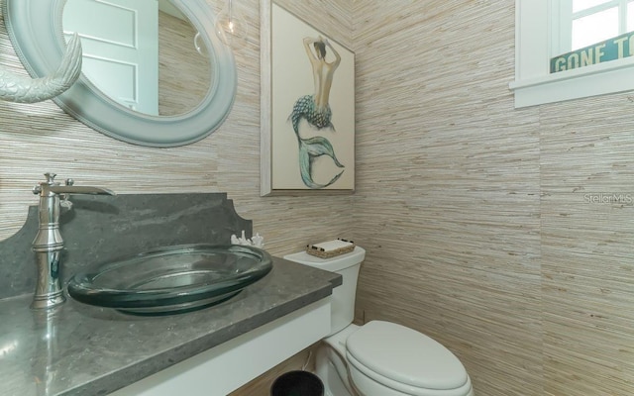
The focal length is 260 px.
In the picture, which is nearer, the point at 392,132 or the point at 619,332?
the point at 619,332

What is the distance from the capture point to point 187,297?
48cm

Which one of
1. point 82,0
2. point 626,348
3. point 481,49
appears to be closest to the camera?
point 82,0

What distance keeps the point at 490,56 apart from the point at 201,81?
3.92 ft

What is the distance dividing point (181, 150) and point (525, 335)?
1503 millimetres

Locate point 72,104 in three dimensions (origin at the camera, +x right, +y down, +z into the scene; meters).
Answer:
(-0.65, -0.25, 0.70)

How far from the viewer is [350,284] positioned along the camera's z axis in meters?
1.30

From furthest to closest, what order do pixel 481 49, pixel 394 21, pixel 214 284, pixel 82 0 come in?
pixel 394 21 > pixel 481 49 > pixel 82 0 > pixel 214 284

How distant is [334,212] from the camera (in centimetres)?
148

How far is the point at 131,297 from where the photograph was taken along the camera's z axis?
1.48ft

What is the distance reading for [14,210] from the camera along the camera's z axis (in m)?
0.64

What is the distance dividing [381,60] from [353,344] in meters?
1.42

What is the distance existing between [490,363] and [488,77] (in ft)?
4.05

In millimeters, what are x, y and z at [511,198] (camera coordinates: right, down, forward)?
(806, 2, 1083)

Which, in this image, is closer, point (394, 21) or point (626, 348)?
point (626, 348)

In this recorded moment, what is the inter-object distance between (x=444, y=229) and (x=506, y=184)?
32 centimetres

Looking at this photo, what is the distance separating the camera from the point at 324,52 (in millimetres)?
1354

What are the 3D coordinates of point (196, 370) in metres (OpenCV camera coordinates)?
(-0.22, 0.31, 0.47)

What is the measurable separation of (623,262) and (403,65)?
119 cm

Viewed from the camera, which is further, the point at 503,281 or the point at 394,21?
the point at 394,21

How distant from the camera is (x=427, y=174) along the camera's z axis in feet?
4.25

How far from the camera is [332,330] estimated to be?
1225mm

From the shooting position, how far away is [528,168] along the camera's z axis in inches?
41.2
